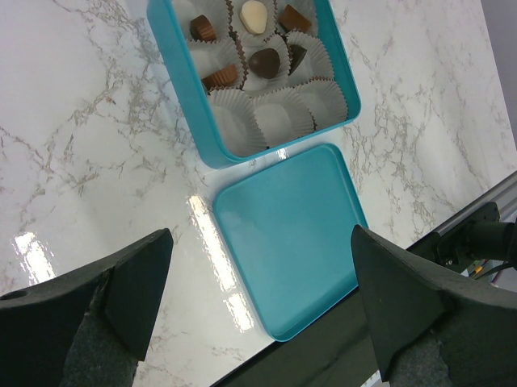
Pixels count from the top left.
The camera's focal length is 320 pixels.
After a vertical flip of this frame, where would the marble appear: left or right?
left
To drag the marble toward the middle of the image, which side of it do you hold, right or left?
right
